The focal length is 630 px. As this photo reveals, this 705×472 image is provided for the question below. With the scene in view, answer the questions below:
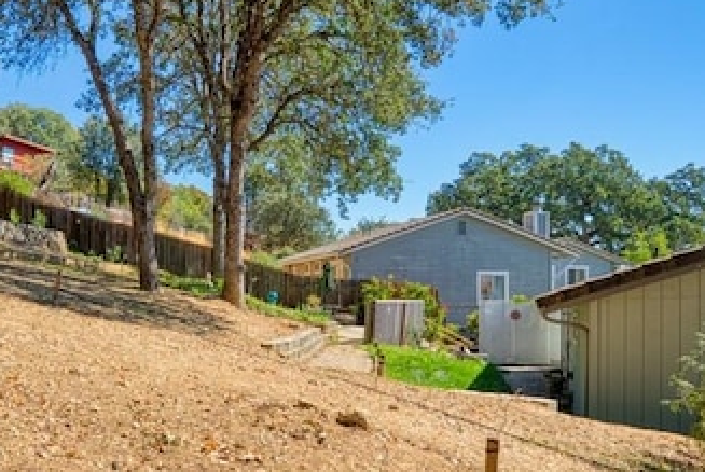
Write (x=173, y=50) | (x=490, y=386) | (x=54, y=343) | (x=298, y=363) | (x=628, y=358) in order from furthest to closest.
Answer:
(x=173, y=50), (x=490, y=386), (x=628, y=358), (x=298, y=363), (x=54, y=343)

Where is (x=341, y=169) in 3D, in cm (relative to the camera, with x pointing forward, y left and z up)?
(1666, 38, 167)

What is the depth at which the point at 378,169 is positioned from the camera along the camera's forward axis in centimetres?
1640

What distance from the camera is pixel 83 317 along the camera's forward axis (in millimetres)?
6358

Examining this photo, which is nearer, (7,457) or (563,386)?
(7,457)

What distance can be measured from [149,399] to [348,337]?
12370 mm

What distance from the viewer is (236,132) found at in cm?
1210

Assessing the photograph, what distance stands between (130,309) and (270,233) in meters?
42.4

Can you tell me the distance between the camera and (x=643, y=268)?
10.4 meters

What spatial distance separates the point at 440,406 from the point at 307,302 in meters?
16.4

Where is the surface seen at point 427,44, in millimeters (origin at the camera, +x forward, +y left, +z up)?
(11666, -1163, 3229)

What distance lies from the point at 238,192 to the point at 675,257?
724 centimetres

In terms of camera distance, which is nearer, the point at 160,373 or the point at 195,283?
the point at 160,373

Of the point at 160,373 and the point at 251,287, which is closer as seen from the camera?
the point at 160,373

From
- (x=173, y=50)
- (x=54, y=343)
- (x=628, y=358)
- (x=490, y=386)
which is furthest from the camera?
(x=173, y=50)

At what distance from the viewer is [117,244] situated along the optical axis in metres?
18.3

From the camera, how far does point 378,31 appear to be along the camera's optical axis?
1146 cm

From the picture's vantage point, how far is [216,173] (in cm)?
1725

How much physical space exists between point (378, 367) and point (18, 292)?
15.9ft

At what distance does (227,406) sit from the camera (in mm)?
4336

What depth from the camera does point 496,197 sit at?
63.4 meters

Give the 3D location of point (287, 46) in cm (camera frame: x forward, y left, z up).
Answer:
(1311, 138, 378)

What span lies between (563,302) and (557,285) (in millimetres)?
16098
